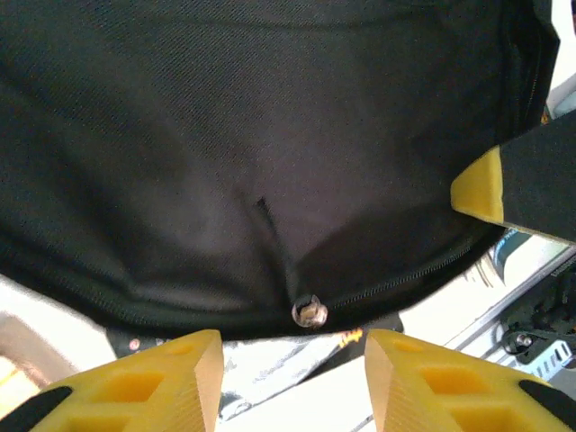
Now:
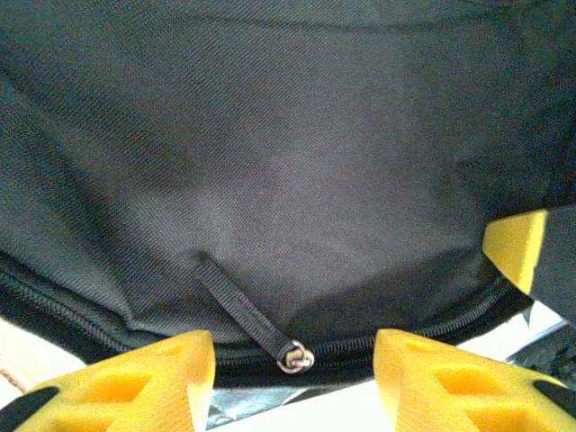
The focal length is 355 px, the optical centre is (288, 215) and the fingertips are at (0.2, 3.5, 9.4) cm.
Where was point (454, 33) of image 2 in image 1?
[394, 28]
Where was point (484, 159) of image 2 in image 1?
[435, 131]
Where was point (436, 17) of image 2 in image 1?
[375, 15]
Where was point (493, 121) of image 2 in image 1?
[437, 100]
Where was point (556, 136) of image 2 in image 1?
[492, 100]
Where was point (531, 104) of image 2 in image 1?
[467, 83]
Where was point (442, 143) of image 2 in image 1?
[396, 120]
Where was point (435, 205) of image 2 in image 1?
[399, 173]
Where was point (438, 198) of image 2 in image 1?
[402, 167]
